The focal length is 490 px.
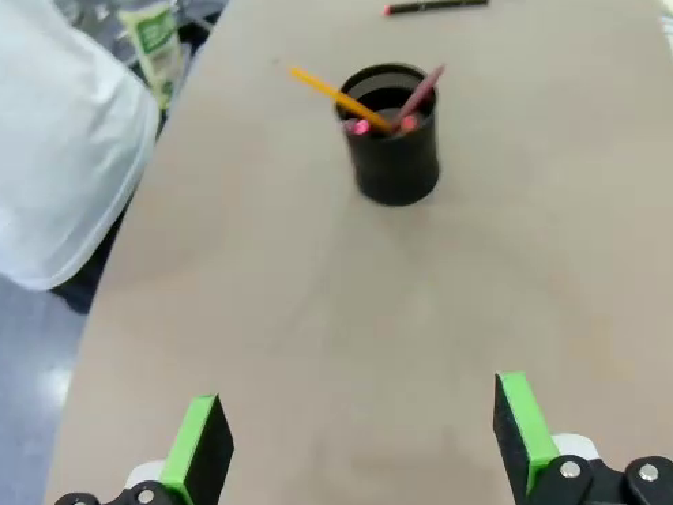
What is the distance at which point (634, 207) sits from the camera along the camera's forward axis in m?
0.403

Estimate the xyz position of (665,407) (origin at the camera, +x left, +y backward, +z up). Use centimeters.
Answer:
(-26.7, -32.5, -12.6)

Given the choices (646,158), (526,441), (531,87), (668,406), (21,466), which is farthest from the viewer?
(21,466)

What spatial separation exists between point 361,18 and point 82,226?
0.467 metres

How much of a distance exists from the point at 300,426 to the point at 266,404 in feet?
0.116

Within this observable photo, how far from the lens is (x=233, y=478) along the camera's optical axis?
0.377 meters

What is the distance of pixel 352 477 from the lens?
1.183 ft

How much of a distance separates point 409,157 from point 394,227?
0.077 meters

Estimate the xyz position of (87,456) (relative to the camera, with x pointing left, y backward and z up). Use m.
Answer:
(0.241, -0.407, -0.195)

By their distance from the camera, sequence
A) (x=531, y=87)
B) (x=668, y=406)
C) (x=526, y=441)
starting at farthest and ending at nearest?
(x=531, y=87) > (x=668, y=406) > (x=526, y=441)

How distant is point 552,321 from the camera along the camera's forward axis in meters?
0.379

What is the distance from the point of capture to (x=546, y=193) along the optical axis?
1.403 feet

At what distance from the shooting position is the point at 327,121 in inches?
20.21

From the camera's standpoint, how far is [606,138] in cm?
43.9

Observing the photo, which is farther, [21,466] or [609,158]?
[21,466]

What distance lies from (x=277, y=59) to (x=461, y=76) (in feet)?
0.735

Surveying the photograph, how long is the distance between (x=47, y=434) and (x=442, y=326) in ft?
5.388

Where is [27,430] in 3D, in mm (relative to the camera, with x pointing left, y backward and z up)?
(1133, -1478, -641)

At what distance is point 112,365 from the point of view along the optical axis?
0.443 metres

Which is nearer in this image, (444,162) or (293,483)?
(293,483)

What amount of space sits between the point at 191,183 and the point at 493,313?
1.104 ft

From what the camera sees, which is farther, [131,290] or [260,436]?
[131,290]

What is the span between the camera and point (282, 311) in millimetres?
432
